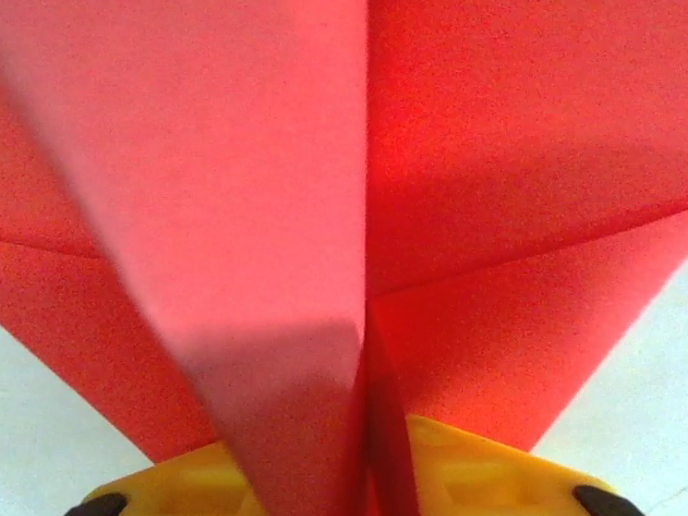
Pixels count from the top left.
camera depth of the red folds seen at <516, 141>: 74 millimeters
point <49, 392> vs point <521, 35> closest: point <521, 35>
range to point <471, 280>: 82 millimeters
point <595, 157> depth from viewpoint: 75 millimeters
